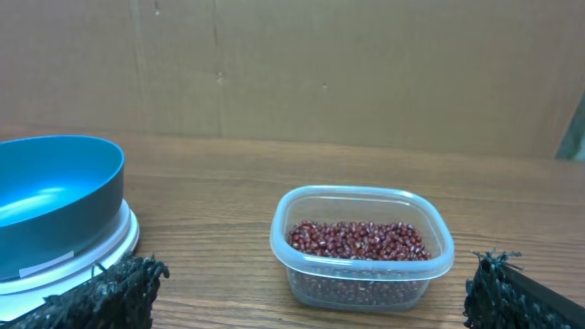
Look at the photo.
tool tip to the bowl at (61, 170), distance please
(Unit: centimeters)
~38.3 cm
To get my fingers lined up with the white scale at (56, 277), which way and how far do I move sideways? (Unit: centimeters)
Left by 21.6 cm
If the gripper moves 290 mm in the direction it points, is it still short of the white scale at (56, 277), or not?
Nope
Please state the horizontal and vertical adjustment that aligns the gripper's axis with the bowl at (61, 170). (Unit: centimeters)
Left by 28.4 cm; down by 9.1 cm
